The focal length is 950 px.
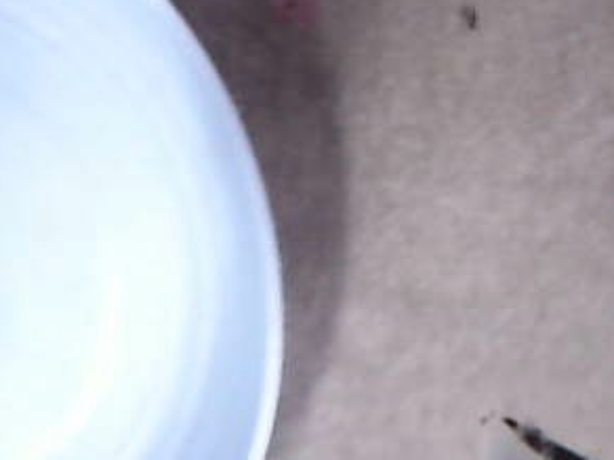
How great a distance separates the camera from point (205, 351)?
0.222 meters

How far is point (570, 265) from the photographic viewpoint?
0.210 m

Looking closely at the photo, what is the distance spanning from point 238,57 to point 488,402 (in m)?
0.095

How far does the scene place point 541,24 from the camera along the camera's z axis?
0.671 ft

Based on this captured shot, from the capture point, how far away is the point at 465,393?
0.216 metres

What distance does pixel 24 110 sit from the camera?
8.72 inches

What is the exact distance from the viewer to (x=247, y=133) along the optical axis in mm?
216

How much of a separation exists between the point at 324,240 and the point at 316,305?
0.050ft

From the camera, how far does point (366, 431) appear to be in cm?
22.0

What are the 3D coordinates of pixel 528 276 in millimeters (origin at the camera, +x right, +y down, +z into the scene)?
(47, 10, 211)

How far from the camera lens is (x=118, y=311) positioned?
0.224 m

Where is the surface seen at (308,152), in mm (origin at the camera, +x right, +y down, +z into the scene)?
(0, -17, 214)

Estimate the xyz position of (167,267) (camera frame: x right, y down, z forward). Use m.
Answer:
(-0.033, 0.009, 0.221)

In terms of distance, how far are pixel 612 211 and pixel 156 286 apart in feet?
0.330

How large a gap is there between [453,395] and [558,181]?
5.2cm

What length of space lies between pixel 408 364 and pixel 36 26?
0.117 meters

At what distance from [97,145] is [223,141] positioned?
0.033 metres

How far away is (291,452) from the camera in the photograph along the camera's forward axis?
0.223 m
